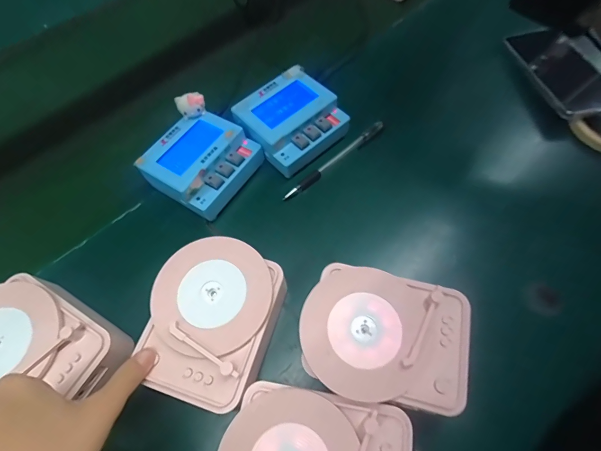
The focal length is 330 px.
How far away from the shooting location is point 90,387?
0.891ft

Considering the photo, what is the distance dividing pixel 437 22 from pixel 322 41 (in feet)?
0.578

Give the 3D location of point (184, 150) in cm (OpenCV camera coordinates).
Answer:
(-12.8, -8.2, 36.7)

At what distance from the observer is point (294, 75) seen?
1.305ft

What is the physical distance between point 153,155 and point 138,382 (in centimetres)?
22.8

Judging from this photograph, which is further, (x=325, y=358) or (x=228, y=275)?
(x=228, y=275)

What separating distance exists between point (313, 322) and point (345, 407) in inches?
2.53

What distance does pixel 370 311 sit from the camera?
273 mm

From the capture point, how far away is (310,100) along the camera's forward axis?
38.3cm

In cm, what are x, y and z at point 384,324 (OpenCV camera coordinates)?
(6.7, 8.0, 26.8)

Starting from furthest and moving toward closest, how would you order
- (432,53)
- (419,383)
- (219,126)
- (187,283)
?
(432,53) > (219,126) > (187,283) > (419,383)

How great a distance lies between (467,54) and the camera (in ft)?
1.514

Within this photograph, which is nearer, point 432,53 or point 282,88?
point 282,88

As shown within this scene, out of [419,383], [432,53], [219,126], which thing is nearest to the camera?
[419,383]

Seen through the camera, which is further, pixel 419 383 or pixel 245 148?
pixel 245 148

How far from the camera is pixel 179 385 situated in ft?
0.846

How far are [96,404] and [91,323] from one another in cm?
8.7

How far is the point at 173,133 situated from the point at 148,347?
23.0 cm

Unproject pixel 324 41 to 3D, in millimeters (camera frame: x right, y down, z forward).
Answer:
(39, -296, 537)

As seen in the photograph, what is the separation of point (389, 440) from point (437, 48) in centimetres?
50.5

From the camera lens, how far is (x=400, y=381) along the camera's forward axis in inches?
9.85

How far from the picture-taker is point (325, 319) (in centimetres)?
27.1

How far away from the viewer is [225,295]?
0.287 metres
